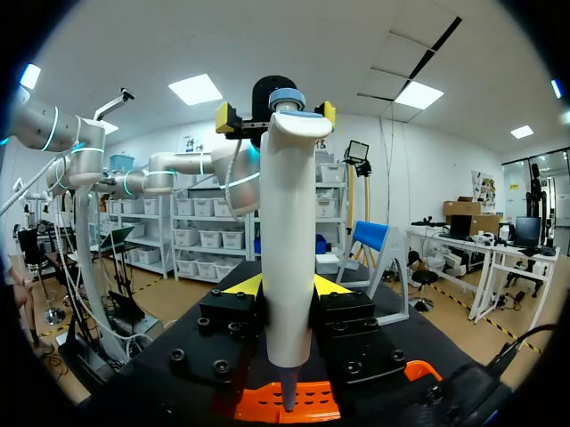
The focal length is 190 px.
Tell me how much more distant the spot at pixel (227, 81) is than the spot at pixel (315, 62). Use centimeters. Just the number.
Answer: 30
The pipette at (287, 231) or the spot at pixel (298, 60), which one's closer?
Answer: pipette at (287, 231)
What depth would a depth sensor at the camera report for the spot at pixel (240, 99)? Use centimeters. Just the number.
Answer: 234
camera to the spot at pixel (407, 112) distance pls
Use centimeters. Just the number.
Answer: 235
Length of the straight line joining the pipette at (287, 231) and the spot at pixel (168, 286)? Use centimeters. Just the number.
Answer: 277
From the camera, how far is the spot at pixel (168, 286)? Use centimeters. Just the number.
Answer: 204
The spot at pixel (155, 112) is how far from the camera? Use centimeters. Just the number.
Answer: 225
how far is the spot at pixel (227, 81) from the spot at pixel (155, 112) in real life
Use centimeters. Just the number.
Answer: 151
